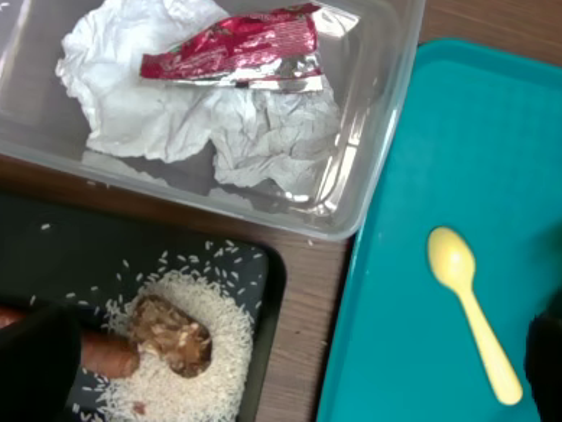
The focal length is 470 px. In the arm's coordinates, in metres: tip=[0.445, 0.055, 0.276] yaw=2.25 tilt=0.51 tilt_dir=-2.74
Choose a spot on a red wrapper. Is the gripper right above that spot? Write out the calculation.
Red wrapper: at (253, 52)
Going straight down, the gripper lands at: (253, 225)
Offset right in the image ~ -0.001 m
Offset up in the image ~ 0.117 m
Image right, in the arm's axes = (cos(yaw), sin(yaw)) = (cos(2.25), sin(2.25)) = (-0.628, 0.778)
Image up, in the arm's axes = (-sin(yaw), cos(yaw)) = (-0.778, -0.628)
Move = offset right * image right + offset up * image up = -0.001 * (-0.628, 0.778) + 0.117 * (-0.778, -0.628) = (-0.090, -0.074) m
Target = tip + move = (0.445, 0.055) + (-0.090, -0.074) = (0.355, -0.019) m
Length of the move = sqrt((-0.090)**2 + (-0.074)**2) = 0.117 m
Lined up (within 0.02 m)? 0.117 >= 0.02, so no
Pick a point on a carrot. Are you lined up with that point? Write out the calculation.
Carrot: at (109, 351)
Going straight down, the gripper lands at: (253, 225)
Offset right in the image ~ -0.102 m
Offset up in the image ~ -0.098 m
Image right, in the arm's axes = (cos(yaw), sin(yaw)) = (cos(2.25), sin(2.25)) = (-0.628, 0.778)
Image up, in the arm's axes = (-sin(yaw), cos(yaw)) = (-0.778, -0.628)
Move = offset right * image right + offset up * image up = -0.102 * (-0.628, 0.778) + (-0.098) * (-0.778, -0.628) = (0.140, -0.018) m
Target = tip + move = (0.445, 0.055) + (0.140, -0.018) = (0.585, 0.037) m
Length of the move = sqrt(0.140**2 + (-0.018)**2) = 0.141 m
Lined up (within 0.02 m)? 0.141 >= 0.02, so no
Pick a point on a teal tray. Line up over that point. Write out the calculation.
Teal tray: at (549, 161)
Going straight down, the gripper lands at: (253, 225)
Offset right in the image ~ 0.258 m
Offset up in the image ~ 0.046 m
Image right, in the arm's axes = (cos(yaw), sin(yaw)) = (cos(2.25), sin(2.25)) = (-0.628, 0.778)
Image up, in the arm's axes = (-sin(yaw), cos(yaw)) = (-0.778, -0.628)
Move = offset right * image right + offset up * image up = 0.258 * (-0.628, 0.778) + 0.046 * (-0.778, -0.628) = (-0.198, 0.172) m
Target = tip + move = (0.445, 0.055) + (-0.198, 0.172) = (0.247, 0.227) m
Length of the move = sqrt((-0.198)**2 + 0.172**2) = 0.262 m
Lined up already (within 0.02 m)? 0.262 >= 0.02, so no
